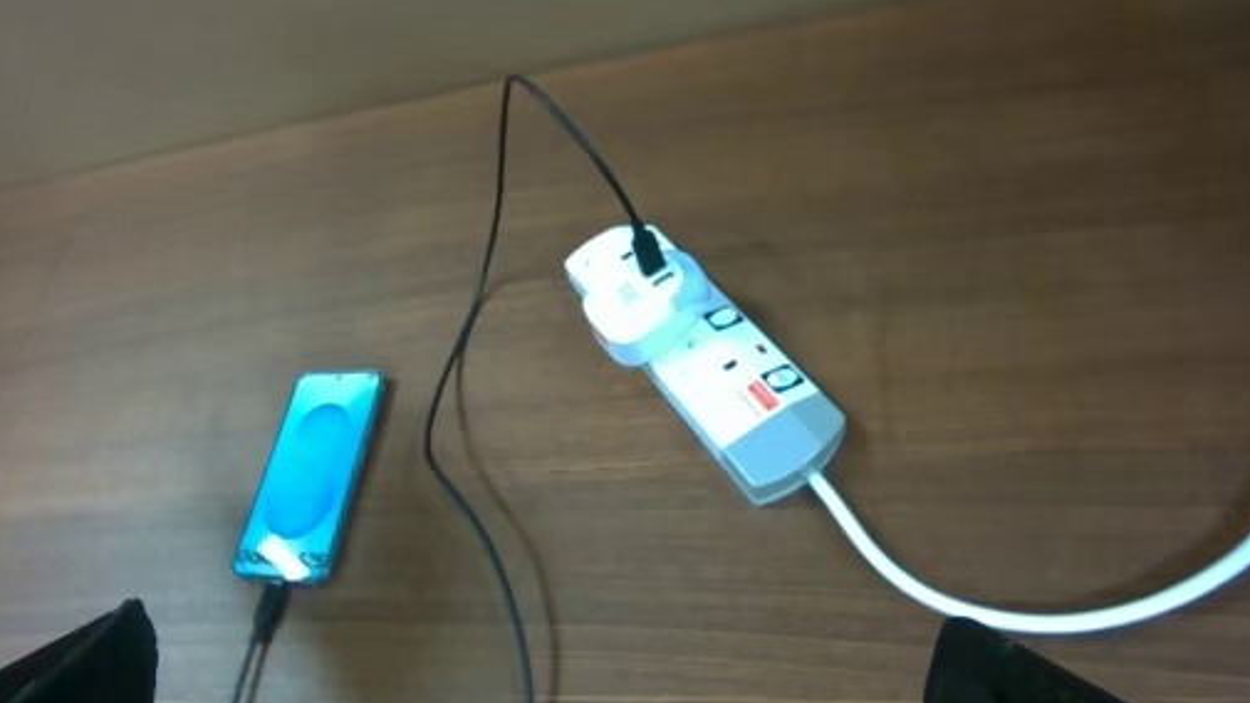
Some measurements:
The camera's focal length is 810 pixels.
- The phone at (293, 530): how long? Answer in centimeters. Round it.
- Approx. 14 centimetres
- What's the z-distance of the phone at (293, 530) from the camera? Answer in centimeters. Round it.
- Approx. 49 centimetres
